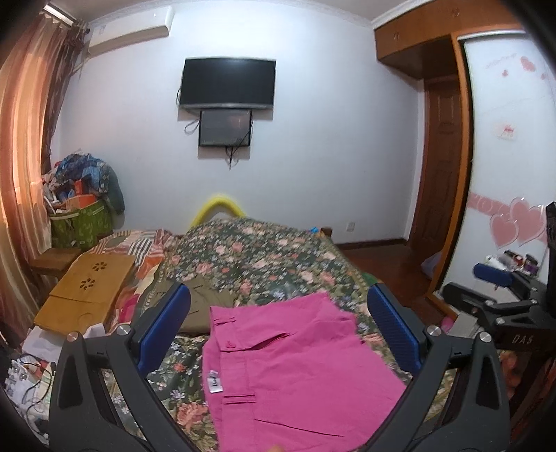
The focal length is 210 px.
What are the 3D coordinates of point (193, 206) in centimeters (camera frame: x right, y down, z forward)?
(-70.5, -14.9, 165.3)

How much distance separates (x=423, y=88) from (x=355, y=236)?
1.980 meters

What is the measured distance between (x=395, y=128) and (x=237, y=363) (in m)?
2.391

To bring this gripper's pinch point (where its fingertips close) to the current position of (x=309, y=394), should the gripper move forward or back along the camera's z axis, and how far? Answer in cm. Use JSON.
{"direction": "forward", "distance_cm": 10.4}

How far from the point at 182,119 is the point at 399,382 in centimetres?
186.3

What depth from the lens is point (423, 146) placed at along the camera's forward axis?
1901mm

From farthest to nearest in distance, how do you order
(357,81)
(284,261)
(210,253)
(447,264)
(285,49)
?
(357,81) → (285,49) → (447,264) → (210,253) → (284,261)

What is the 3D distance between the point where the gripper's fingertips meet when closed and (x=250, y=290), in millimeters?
476

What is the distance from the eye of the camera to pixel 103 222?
128.7 cm

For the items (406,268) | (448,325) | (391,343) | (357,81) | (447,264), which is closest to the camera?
(391,343)

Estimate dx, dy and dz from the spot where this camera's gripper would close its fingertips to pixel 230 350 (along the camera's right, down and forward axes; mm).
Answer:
(-86, 190, 194)

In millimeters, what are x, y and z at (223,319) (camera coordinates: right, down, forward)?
(-122, 209, 423)

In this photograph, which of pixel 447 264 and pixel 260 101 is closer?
pixel 447 264

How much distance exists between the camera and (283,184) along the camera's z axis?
1782 mm

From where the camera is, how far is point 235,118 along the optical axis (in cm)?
143.9

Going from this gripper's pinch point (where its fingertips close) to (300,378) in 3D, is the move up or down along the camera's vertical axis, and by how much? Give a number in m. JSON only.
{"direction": "down", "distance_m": 0.205}

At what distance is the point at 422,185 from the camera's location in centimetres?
200.0

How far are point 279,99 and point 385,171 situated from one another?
1.285 meters

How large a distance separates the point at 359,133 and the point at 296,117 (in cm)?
63.5

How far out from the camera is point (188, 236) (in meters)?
0.950

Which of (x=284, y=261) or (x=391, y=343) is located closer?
(x=391, y=343)

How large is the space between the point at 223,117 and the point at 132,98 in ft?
2.798

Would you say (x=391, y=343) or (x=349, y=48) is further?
(x=349, y=48)

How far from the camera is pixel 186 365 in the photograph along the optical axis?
32.1cm

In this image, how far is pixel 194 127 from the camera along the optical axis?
4.770 ft

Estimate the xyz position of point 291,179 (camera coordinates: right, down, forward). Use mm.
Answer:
(106, -379, 1786)

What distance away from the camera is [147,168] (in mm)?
1452
